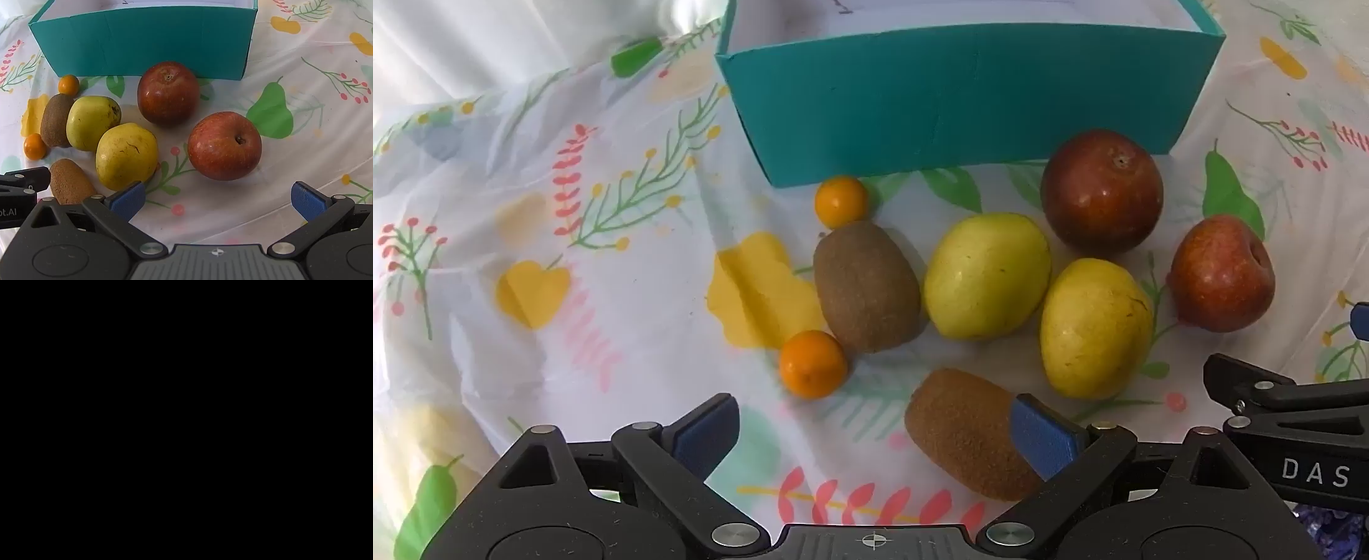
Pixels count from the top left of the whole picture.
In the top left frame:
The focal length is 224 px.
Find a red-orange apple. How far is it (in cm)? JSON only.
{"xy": [224, 145], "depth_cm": 18.5}
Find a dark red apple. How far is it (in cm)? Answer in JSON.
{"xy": [168, 92], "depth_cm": 21.0}
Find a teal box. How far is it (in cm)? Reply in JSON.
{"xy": [145, 38], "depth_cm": 22.7}
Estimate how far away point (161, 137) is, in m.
0.243
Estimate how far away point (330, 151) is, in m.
0.250
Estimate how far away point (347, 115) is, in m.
0.279
